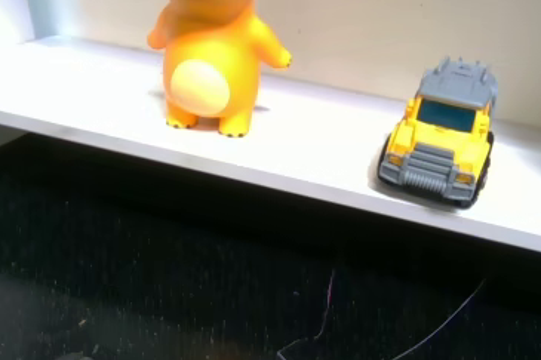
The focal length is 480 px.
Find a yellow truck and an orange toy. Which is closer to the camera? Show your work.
Yellow truck: pixel (437, 147), depth ≈ 27.2 cm
Orange toy: pixel (217, 40), depth ≈ 30.4 cm
Comparison: 27.2 < 30.4
Answer: yellow truck
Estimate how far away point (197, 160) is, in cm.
31.5
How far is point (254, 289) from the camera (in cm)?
34.8
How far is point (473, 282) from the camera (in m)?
0.380
